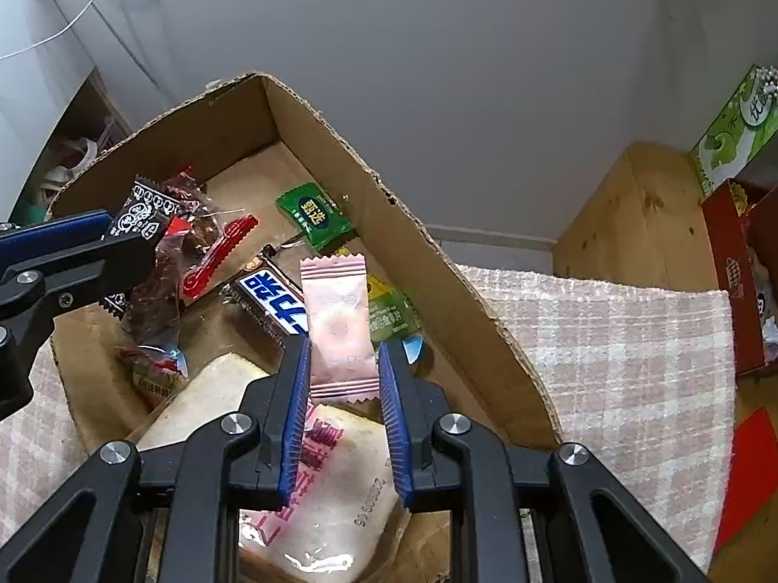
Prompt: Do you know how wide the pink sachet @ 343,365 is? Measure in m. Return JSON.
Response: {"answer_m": 0.019}

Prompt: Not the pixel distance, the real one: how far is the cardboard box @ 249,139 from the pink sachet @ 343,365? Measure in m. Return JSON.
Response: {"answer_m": 0.179}

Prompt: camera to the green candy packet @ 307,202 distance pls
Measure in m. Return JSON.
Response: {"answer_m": 0.225}

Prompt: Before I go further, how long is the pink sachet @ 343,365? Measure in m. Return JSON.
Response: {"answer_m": 0.047}

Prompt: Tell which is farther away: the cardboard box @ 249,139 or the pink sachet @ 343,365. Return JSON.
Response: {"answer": "cardboard box"}

